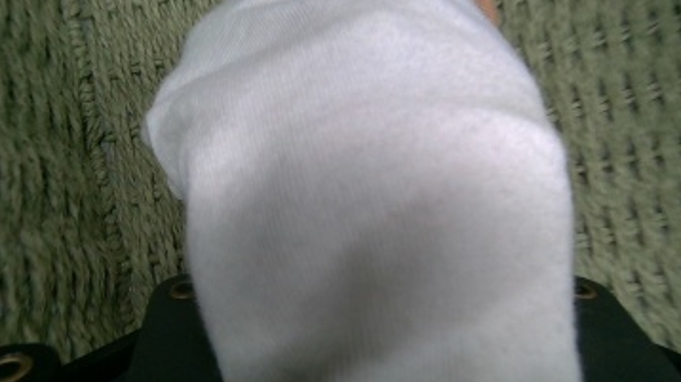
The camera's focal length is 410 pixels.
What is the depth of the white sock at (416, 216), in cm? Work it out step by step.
True size: about 6.0 cm
Edges: (187, 216), (571, 216)
Size in the image = 571 - 187 = 384 px
Distance from the camera = focal length * true size / size in the image = 410 * 6.0 / 384 = 6.4 cm
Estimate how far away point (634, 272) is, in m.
0.157
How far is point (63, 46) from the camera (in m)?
0.142
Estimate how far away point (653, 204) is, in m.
0.159
